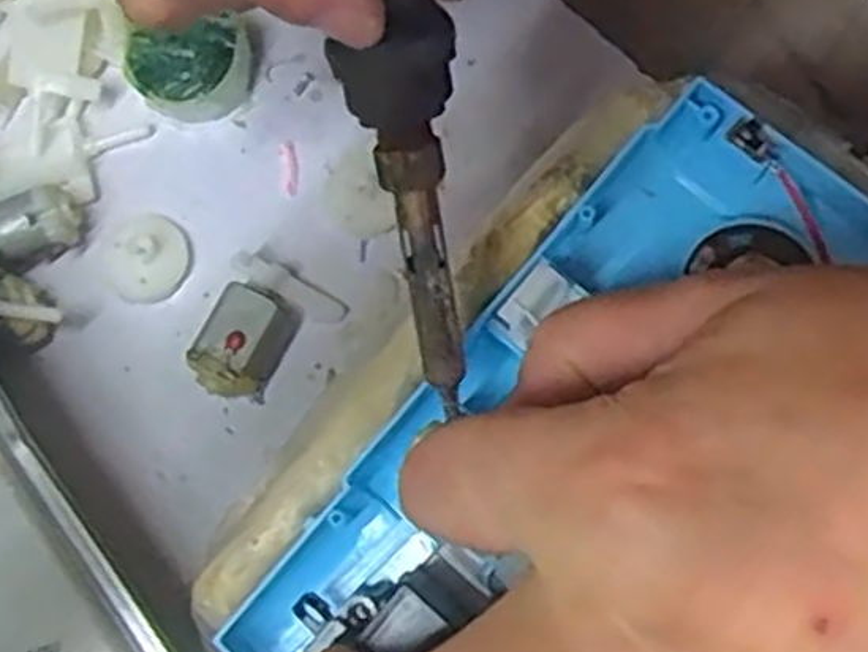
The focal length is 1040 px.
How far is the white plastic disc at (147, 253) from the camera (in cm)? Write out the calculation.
Edge pixels: (147, 212), (147, 304)
Real span ≈ 2.4 cm
Span in the image = 304 - 212 = 92 px
Distance from the camera = focal length × real span / span in the image = 1040 × 2.4 / 92 = 27.1 cm
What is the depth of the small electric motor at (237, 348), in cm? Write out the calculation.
Edge pixels: (270, 291), (214, 395)
Real span ≈ 3.0 cm
Span in the image = √((270 - 214)² + (395 - 291)²) = 118 px
Distance from the camera = focal length × real span / span in the image = 1040 × 3.0 / 118 = 26.4 cm
